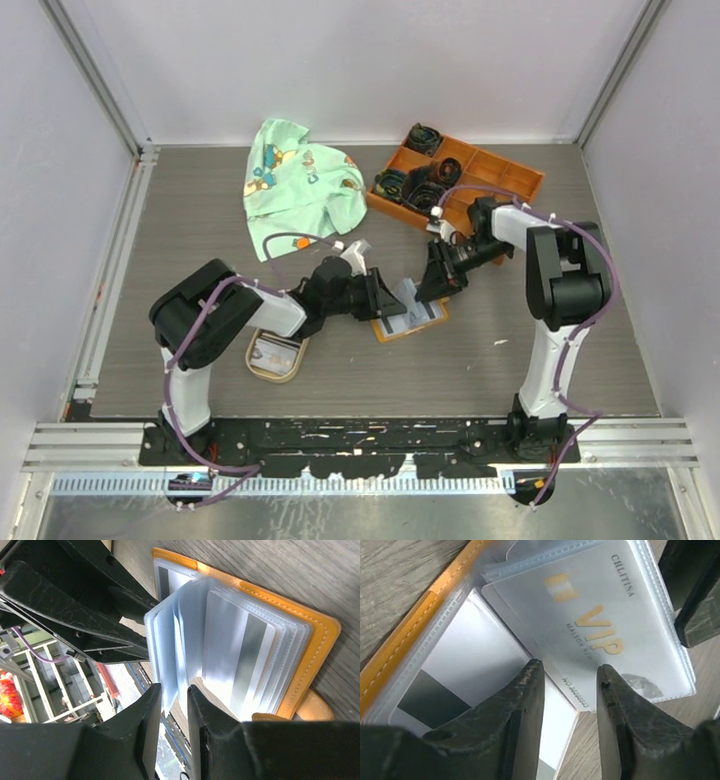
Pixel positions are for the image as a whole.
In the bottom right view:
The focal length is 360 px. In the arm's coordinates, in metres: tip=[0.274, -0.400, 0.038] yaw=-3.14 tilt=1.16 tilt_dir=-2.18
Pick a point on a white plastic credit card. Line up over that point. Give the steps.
White plastic credit card: at (558, 703)
Spot straight below the gripper: (565, 668)
Offset right in the image ~ 0.011 m
Offset up in the image ~ -0.018 m
Image right, in the arm's axes = (cos(yaw), sin(yaw)) = (cos(-3.14), sin(-3.14)) = (-1.000, -0.002)
Image up, in the arm's axes = (-sin(yaw), cos(yaw)) = (0.002, -1.000)
Move = offset right * image right + offset up * image up = 0.011 * (-1.000, -0.002) + (-0.018) * (0.002, -1.000) = (-0.011, 0.018) m
Target = tip + move = (0.274, -0.400) + (-0.011, 0.018) = (0.263, -0.382) m
Length of the move = sqrt((-0.011)**2 + 0.018**2) = 0.021 m
Lined up already (within 0.02 m)? 0.021 >= 0.02, so no
